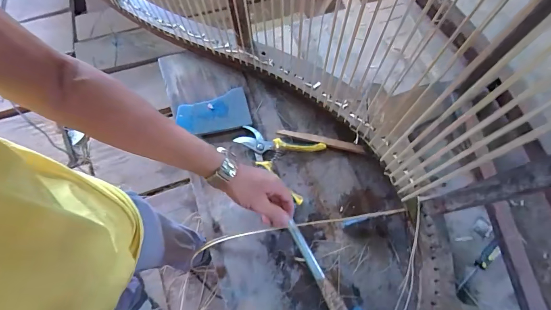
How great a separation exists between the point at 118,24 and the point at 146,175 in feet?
2.811

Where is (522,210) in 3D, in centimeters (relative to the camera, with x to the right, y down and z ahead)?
(49.2, 11.0, 61.6)

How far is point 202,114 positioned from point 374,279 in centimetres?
47.0

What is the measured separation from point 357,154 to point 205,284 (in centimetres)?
85.1

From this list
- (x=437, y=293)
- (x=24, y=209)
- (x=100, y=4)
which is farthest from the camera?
(x=100, y=4)

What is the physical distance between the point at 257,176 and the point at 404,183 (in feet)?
0.938

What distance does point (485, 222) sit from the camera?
0.607m

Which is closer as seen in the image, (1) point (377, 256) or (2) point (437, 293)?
(2) point (437, 293)

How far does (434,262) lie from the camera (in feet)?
1.753

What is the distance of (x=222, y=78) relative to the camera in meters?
0.698

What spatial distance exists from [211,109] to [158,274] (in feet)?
2.693

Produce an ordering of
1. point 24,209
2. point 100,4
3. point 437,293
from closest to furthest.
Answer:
point 24,209
point 437,293
point 100,4

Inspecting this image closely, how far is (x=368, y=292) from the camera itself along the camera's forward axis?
21.95 inches

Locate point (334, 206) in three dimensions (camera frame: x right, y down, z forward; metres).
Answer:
(0.118, 0.101, 0.612)

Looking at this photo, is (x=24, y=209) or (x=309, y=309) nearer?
(x=24, y=209)

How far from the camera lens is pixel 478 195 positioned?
1.395ft

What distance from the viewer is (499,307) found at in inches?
21.88

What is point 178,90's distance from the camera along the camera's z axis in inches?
26.96

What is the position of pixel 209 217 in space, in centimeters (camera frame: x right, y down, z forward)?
(-12.9, 12.1, 59.9)

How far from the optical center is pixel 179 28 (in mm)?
681

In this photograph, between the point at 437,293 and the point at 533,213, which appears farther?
the point at 533,213

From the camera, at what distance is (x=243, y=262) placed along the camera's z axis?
575 millimetres

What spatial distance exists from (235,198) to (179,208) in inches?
34.73
